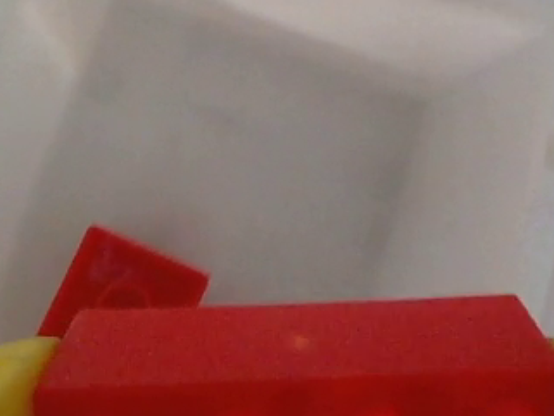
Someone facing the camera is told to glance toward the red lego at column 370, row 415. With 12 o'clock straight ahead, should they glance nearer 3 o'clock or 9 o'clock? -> 9 o'clock.
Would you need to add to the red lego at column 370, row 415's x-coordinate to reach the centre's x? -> No.
